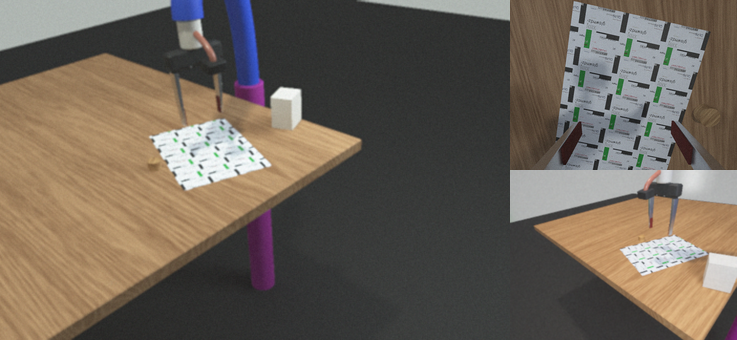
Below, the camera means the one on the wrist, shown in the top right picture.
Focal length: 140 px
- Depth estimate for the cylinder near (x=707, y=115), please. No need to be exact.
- The depth is 21 centimetres.
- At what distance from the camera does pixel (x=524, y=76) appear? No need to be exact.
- 23 centimetres, roughly.
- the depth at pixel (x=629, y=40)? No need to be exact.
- That's 21 centimetres.
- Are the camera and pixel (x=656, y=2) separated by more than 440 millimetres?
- No
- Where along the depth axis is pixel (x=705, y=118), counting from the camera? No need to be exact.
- That's 21 centimetres.
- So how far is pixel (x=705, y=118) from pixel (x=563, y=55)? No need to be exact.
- Around 24 centimetres.
